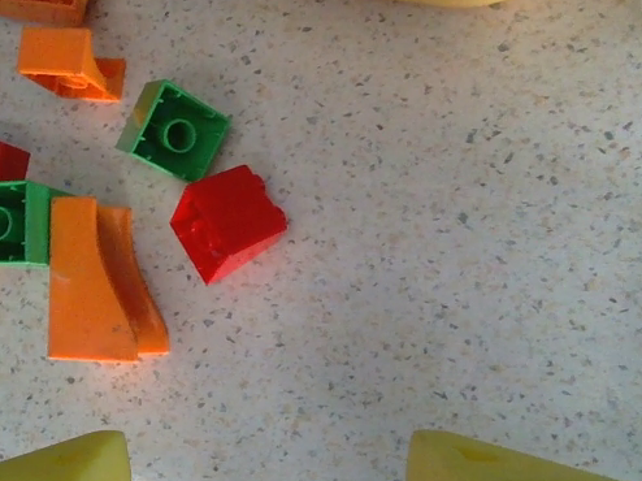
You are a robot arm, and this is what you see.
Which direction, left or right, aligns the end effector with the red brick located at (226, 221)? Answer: left
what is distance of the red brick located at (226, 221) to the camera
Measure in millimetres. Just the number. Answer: 189
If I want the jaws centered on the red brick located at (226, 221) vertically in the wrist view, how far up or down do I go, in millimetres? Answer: up by 3
